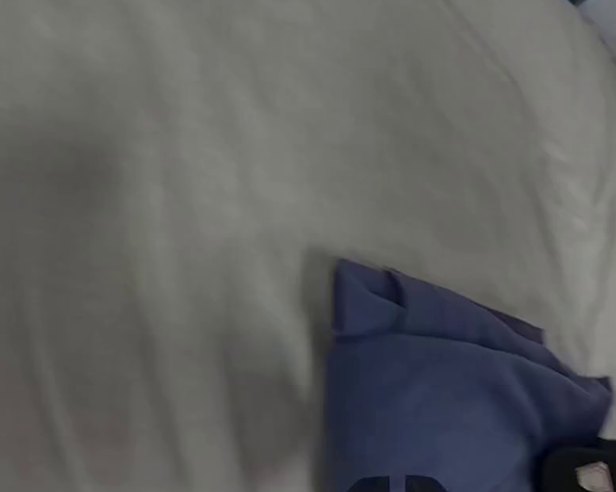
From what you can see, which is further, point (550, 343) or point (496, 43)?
point (496, 43)

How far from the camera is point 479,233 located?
0.820 feet

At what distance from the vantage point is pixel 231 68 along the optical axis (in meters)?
0.16

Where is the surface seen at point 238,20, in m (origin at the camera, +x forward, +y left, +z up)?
(0.170, 0.031, 0.091)

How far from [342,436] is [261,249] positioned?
72 mm

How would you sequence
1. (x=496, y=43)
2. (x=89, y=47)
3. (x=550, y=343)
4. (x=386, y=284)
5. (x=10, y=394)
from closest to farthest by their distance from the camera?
(x=10, y=394) < (x=89, y=47) < (x=386, y=284) < (x=550, y=343) < (x=496, y=43)

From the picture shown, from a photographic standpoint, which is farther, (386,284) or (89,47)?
(386,284)

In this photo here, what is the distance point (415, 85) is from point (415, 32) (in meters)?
0.05

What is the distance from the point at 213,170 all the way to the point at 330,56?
94 millimetres

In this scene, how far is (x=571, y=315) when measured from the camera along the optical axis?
1.053 ft

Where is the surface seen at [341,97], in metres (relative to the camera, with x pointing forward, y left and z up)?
(0.200, -0.013, 0.068)

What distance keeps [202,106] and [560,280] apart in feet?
1.00

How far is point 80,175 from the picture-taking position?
11.9 cm

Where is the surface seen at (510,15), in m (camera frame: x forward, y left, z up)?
(0.437, -0.216, 0.270)

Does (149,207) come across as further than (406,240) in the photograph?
No

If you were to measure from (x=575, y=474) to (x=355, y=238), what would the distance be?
0.17m

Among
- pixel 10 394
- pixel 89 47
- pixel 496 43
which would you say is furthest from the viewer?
pixel 496 43

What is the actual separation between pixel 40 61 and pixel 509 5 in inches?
20.05

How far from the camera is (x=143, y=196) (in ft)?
0.43

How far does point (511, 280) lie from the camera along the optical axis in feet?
0.87

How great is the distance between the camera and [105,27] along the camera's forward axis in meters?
0.13

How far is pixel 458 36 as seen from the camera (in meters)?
0.31

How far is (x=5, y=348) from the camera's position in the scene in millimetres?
97
